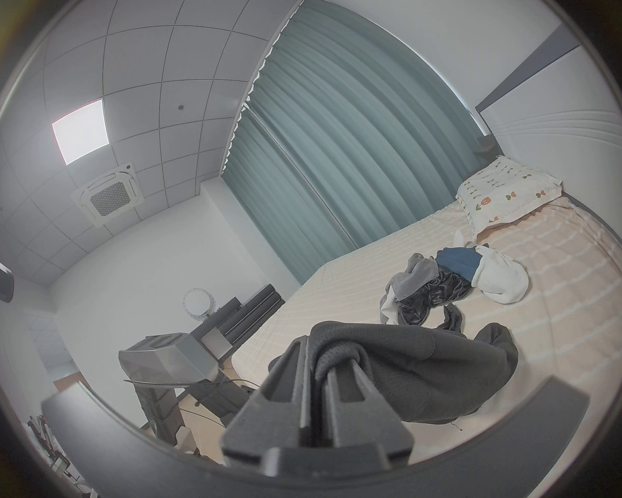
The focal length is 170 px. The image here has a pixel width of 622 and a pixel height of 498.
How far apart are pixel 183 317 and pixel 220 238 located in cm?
162.2

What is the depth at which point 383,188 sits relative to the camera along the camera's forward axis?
1.555m

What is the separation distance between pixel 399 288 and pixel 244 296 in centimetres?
307.4

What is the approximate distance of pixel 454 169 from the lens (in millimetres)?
1081

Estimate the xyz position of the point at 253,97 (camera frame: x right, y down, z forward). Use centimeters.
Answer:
(-77.8, -206.0, 177.4)

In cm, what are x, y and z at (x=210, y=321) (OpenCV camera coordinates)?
(-155.3, 112.3, 228.7)

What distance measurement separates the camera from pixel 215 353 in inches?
93.57

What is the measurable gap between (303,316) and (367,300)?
49.4 cm

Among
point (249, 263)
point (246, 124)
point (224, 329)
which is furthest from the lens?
point (249, 263)

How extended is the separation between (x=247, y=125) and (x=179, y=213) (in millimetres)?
2154

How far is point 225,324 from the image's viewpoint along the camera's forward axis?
237.2cm

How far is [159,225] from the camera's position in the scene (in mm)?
2569

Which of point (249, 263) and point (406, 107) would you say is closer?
point (406, 107)

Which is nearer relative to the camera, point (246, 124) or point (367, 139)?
point (367, 139)

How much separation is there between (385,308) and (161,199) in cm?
366.7

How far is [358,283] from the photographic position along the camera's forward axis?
100.2cm

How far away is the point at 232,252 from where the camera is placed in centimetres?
318.5

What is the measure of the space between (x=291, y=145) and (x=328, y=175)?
2.009 feet

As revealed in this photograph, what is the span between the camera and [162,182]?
6.924ft

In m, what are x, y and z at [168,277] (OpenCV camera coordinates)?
(-2.516, 0.495, 2.432)

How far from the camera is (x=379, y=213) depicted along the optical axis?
1.713 meters

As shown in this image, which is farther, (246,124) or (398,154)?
(246,124)

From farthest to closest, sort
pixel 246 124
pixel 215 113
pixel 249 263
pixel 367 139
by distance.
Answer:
pixel 249 263 > pixel 246 124 > pixel 215 113 > pixel 367 139
